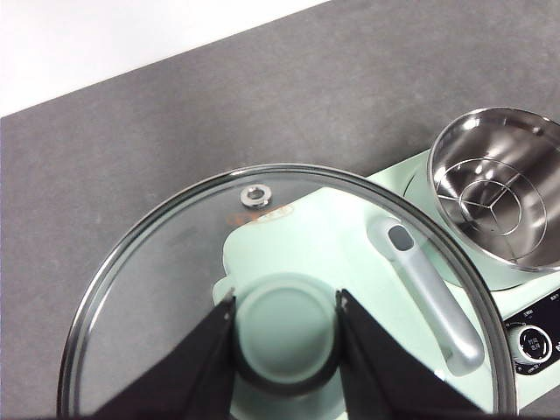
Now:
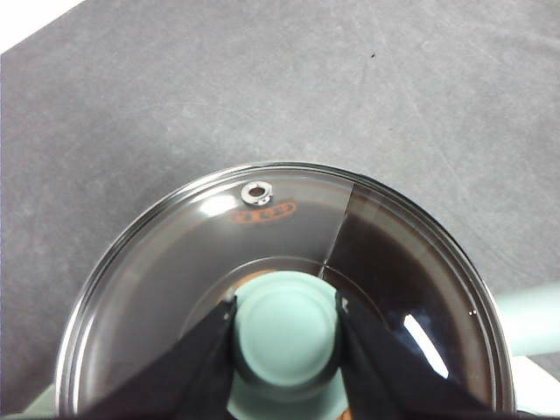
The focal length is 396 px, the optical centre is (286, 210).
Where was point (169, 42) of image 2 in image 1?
[427, 28]
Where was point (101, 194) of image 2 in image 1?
[369, 107]
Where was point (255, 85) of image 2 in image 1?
[477, 72]
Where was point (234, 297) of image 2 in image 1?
on the gripper
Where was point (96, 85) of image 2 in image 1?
[377, 41]
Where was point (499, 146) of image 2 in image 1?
out of view
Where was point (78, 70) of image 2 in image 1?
[367, 29]
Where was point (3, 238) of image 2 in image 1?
[312, 111]
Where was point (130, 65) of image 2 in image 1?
[400, 35]
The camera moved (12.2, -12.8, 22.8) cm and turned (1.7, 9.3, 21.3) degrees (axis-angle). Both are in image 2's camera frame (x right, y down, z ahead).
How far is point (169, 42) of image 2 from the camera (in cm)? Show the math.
In image 1: (427, 28)
Lens distortion: small
Without the rotation = (427, 28) rotated by (-1.7, -9.3, -21.3) degrees = (289, 21)
Shift in x = 289 - 169 = 120 px
Pixels from centre = 289 - 286 = 3 px
Depth = (focal length * move right - pixels from centre * move ahead) / shift = (396 * 12.2 - 3 * 22.8) / 120 = (4831.2 - 68.4) / 120 = 4762.8 / 120 = 39.7 cm
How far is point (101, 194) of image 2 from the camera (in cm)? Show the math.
In image 1: (369, 107)
Lens distortion: small
Without the rotation = (369, 107) rotated by (-1.7, -9.3, -21.3) degrees = (265, 110)
Shift in x = 265 - 101 = 164 px
Pixels from centre = 265 - 286 = -21 px
Depth = (focal length * move right - pixels from centre * move ahead) / shift = (396 * 12.2 - (-21) * 22.8) / 164 = (4831.2 - (-478.8)) / 164 = 5310 / 164 = 32.4 cm
